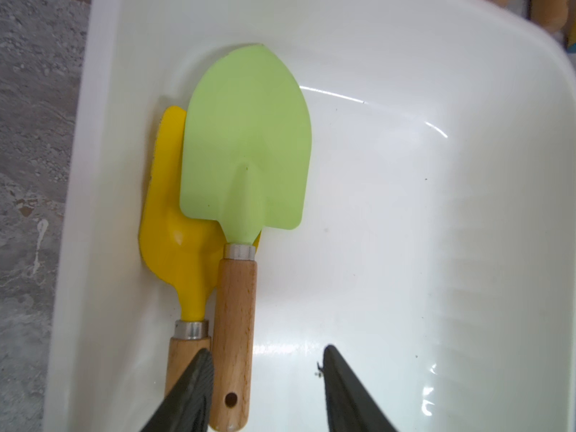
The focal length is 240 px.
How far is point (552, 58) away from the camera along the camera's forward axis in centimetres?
14.3

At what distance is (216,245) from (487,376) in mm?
200

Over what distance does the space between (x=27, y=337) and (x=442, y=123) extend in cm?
29.5

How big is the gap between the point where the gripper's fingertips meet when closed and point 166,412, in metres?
0.041

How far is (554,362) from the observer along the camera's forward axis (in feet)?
0.490

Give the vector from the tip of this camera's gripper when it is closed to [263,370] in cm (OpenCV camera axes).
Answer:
(-0.8, 4.1, 6.0)

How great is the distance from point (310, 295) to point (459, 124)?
0.159 m

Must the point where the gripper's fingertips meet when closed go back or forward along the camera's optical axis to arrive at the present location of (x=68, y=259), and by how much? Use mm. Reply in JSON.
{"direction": "back", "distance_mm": 27}

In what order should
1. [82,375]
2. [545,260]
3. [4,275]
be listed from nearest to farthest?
[82,375]
[4,275]
[545,260]

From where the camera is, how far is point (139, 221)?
110 millimetres

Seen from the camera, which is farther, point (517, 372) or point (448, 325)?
point (448, 325)

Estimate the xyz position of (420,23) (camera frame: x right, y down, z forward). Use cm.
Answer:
(6.5, -9.0, 12.9)

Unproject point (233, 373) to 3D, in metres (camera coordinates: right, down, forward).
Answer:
(-0.028, 0.074, 0.119)

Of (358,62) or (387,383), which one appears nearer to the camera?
(358,62)

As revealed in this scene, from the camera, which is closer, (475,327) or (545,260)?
(545,260)

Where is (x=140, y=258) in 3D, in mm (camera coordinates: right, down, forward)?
(-75, 20, 116)

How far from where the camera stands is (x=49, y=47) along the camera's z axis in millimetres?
122

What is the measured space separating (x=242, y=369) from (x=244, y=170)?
95mm

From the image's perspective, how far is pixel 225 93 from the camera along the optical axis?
11.7 centimetres

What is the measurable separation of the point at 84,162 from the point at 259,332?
12.7cm

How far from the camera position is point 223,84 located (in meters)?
0.116

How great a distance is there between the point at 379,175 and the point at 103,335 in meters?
0.181

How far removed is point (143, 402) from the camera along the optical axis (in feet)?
0.413

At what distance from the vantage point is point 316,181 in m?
0.167

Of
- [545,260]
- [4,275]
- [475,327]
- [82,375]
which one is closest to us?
[82,375]

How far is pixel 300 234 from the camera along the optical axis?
0.163 metres

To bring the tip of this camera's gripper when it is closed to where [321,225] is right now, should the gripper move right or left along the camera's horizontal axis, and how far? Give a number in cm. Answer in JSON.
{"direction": "right", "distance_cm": 3.0}
